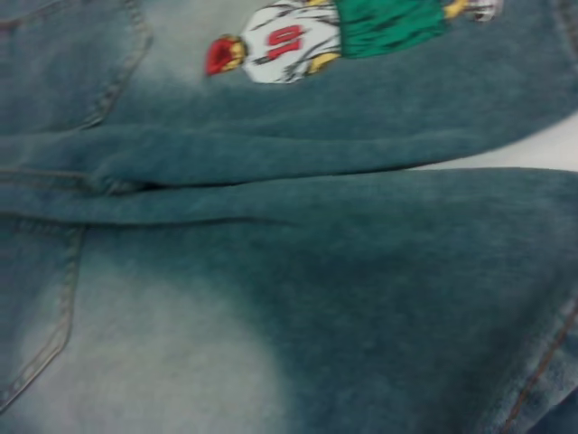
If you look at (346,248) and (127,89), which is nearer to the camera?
(346,248)

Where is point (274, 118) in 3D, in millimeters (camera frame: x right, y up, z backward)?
(-11, 52, -288)

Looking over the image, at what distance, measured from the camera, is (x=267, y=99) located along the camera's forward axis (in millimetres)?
296

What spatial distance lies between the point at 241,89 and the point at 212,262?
10.2 cm

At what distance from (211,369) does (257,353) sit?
2.3 cm

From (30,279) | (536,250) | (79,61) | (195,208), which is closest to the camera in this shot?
(536,250)

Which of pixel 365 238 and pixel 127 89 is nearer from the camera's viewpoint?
pixel 365 238

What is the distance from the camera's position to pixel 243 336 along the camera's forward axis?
0.803 ft

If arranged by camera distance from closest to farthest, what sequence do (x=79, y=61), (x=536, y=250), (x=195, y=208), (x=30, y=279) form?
1. (x=536, y=250)
2. (x=195, y=208)
3. (x=30, y=279)
4. (x=79, y=61)

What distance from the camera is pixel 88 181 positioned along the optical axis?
272 millimetres

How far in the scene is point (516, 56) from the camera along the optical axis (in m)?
0.252

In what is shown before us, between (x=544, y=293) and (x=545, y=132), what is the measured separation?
0.071 m

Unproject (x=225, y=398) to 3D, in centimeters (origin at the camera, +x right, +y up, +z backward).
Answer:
(-3.0, -7.7, -23.6)

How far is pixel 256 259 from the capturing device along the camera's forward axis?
0.845 ft

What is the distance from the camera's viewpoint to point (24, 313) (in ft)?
0.958

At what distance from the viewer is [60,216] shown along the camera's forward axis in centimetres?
28.0

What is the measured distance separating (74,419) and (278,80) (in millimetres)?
197

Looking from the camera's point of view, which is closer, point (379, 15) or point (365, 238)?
point (365, 238)

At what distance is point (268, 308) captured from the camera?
24.6 centimetres

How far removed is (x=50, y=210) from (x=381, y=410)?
189mm

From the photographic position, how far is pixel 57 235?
0.306m

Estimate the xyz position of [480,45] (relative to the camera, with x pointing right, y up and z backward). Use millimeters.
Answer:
(88, 82, -262)

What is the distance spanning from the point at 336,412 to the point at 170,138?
0.480 ft
